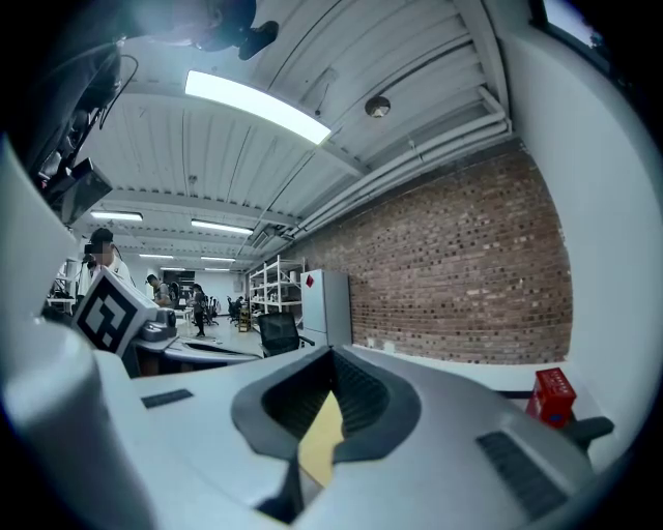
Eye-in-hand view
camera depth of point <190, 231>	3054 mm.
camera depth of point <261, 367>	72 mm.
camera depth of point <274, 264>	3073 mm.
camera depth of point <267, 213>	2802 mm.
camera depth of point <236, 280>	4958 mm.
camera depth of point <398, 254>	1833 mm.
